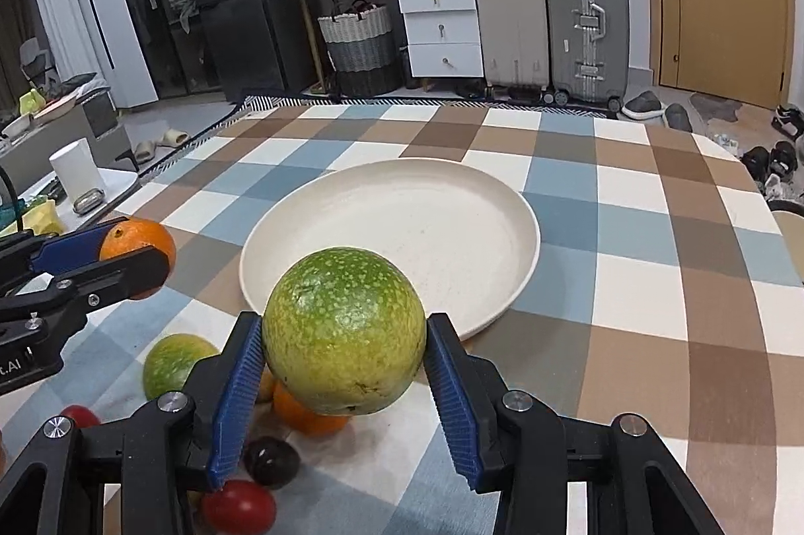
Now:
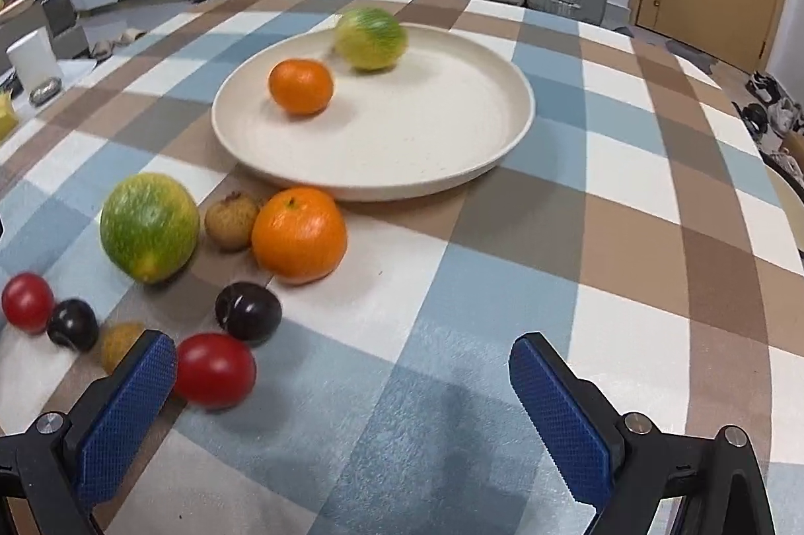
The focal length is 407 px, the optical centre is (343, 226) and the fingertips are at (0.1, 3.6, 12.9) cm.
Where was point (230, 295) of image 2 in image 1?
[254, 448]
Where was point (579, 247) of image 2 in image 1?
[579, 384]
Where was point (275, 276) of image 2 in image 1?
[294, 431]
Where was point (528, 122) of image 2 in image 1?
[534, 262]
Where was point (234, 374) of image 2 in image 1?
[257, 513]
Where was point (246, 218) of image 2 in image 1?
[269, 372]
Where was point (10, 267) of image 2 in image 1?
[61, 393]
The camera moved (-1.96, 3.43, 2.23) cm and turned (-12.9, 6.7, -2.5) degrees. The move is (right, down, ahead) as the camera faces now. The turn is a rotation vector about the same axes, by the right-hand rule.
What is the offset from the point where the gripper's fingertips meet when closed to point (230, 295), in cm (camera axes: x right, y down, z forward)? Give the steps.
Match in image 1: (254, 448)
Lens distortion: too large to triangulate
Depth by eye ~ 14.9 cm
Right of the camera ~ -4.3 cm
Down from the camera ~ 2.6 cm
Offset = (right, down, depth) - fingertips = (-4.3, 2.6, 14.9) - (0.1, 3.6, 12.9) = (-4.4, -1.0, 2.0) cm
If I closed now, would that point be between the fingertips? no
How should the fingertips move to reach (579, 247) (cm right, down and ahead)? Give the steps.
Match in image 1: (579, 384)
Lens distortion: too large to triangulate
Depth by eye ~ 17.5 cm
Right of the camera ~ 11.5 cm
Down from the camera ~ 1.0 cm
Offset = (right, down, depth) - fingertips = (11.5, 1.0, 17.5) - (0.1, 3.6, 12.9) = (11.4, -2.6, 4.6) cm
If I closed now, would that point be between the fingertips? no
